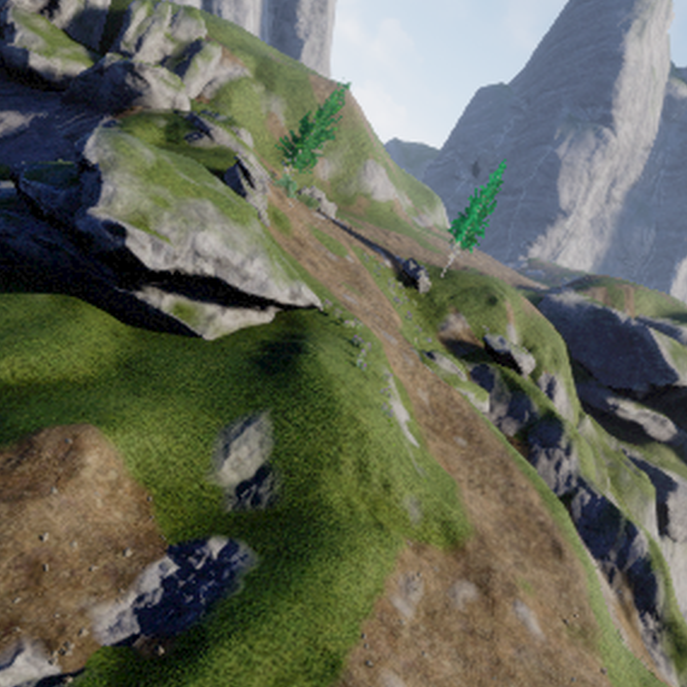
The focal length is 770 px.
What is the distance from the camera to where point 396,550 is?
28004 mm

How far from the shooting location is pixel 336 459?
3078 cm

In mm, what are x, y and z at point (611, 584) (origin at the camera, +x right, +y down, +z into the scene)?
(15350, 13753, 42564)

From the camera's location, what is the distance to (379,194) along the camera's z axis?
7789cm

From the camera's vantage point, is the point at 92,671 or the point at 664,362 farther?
the point at 664,362

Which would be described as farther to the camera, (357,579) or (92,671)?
(357,579)

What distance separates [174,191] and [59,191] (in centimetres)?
505

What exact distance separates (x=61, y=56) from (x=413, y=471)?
47.0 meters

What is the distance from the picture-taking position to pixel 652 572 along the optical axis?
42791 mm

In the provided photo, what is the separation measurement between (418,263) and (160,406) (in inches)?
1421

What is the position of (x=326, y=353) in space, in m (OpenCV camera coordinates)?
(-0.63, 0.48, 35.65)

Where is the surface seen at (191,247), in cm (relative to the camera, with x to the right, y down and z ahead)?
(-674, -434, 3579)

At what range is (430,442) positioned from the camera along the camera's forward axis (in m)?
37.5

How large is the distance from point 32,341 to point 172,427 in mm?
6934

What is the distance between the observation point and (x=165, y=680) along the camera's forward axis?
20212 mm

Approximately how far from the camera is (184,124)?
54672 mm

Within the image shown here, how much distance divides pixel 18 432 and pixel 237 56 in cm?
5496

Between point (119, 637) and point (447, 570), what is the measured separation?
41.8ft

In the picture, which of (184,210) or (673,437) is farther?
(673,437)

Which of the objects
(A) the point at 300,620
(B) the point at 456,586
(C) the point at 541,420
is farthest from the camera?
(C) the point at 541,420

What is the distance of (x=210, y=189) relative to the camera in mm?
39159

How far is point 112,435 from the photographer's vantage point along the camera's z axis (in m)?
28.2

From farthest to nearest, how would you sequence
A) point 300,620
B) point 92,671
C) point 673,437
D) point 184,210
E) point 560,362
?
point 673,437 > point 560,362 > point 184,210 > point 300,620 > point 92,671
